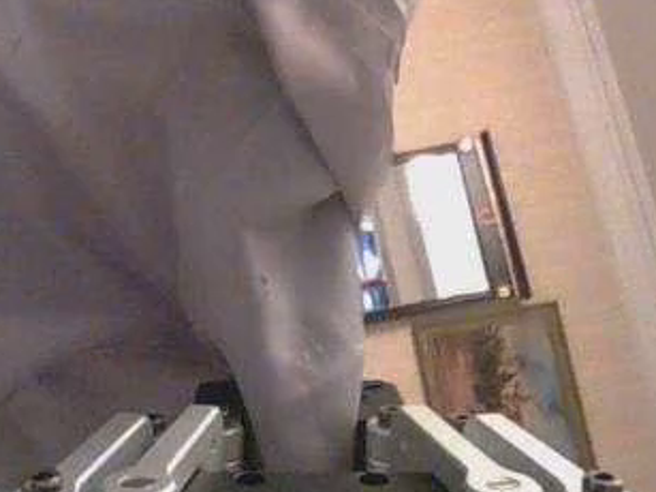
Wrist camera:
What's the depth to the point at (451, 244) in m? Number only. 3.7
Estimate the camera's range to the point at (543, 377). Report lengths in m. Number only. 3.6
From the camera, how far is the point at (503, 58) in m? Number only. 3.9
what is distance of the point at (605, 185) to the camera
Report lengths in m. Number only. 3.8
